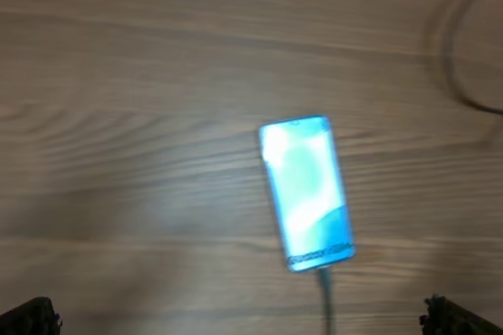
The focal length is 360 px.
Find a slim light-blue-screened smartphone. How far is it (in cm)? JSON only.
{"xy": [299, 156], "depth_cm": 38.0}
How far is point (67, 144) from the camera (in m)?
0.34
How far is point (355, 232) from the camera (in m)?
0.40
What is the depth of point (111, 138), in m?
0.35
